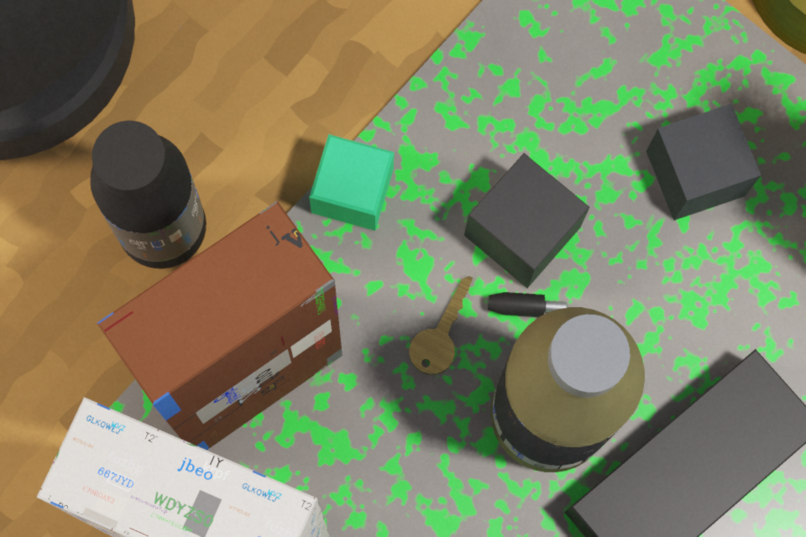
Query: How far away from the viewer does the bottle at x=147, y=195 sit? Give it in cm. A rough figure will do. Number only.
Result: 74
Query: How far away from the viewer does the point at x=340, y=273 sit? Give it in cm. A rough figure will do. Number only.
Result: 83
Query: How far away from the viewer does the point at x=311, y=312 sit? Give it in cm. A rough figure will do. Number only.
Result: 69
